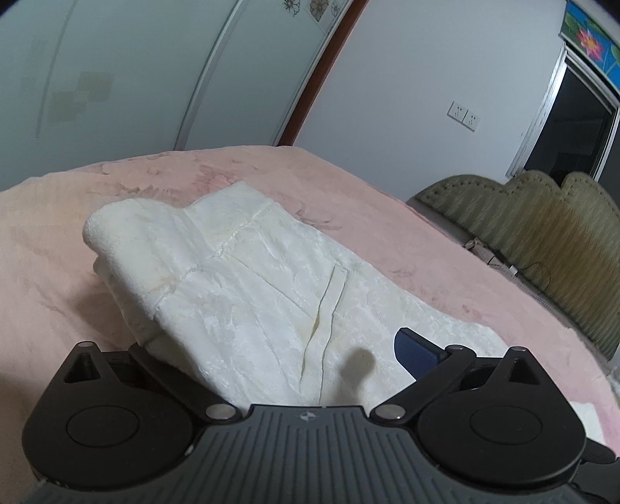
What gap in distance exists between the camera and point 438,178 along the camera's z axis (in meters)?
1.440

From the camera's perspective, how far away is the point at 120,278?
8.4cm

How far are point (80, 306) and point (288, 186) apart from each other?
359mm

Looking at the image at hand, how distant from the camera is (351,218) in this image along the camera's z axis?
0.463m

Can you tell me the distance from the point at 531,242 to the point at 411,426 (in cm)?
178.9

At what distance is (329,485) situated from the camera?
43mm

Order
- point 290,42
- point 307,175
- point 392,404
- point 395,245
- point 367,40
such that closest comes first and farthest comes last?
point 392,404, point 395,245, point 307,175, point 290,42, point 367,40

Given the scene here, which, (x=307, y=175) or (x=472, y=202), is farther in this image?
(x=472, y=202)

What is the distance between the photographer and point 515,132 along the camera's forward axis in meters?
1.201

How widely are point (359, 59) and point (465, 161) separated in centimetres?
83.2

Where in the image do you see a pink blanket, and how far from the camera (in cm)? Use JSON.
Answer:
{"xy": [407, 240], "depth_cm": 52.1}

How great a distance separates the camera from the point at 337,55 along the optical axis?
136.5cm

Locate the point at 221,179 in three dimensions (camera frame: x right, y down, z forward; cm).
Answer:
(-10.0, -9.9, 32.7)

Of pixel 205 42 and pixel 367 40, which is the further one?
pixel 367 40

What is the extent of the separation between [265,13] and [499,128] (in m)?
1.317

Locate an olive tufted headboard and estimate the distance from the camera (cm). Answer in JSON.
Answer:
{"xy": [543, 232], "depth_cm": 126.4}

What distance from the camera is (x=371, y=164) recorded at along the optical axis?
1.548 m

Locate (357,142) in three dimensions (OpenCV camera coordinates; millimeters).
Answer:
(287, -681, 1531)

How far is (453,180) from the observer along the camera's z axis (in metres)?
1.369
